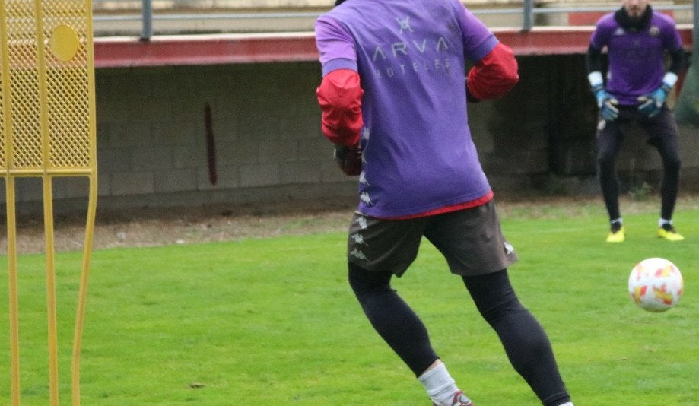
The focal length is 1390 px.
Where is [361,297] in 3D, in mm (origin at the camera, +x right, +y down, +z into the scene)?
(48, 374, 5481)

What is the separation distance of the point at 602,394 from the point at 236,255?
5805mm

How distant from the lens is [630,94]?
11433 mm

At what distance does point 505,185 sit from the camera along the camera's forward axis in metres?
16.7

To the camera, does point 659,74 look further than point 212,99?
No

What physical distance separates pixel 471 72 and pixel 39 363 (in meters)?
3.26

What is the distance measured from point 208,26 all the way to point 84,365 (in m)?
7.84

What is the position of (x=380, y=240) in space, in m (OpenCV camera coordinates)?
(0.12, 0.14, 5.21)

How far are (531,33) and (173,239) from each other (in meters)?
4.56

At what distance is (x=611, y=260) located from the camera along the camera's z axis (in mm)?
10520

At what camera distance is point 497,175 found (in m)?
16.7

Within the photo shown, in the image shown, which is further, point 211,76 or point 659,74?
point 211,76

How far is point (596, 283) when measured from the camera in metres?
9.45

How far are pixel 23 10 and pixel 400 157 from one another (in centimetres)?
156

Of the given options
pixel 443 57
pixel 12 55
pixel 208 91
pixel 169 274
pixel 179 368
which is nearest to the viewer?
pixel 12 55

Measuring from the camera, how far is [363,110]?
16.9ft

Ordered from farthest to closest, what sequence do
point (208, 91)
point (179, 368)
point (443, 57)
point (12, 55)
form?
point (208, 91), point (179, 368), point (443, 57), point (12, 55)

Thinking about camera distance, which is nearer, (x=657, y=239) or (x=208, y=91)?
(x=657, y=239)

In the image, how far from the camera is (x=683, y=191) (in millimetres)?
16877

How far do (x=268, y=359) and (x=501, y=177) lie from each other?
964cm

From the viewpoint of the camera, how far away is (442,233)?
5184 mm

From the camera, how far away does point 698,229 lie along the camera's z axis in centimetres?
1248

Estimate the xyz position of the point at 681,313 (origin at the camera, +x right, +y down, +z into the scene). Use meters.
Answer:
(1.99, 0.67, 8.27)
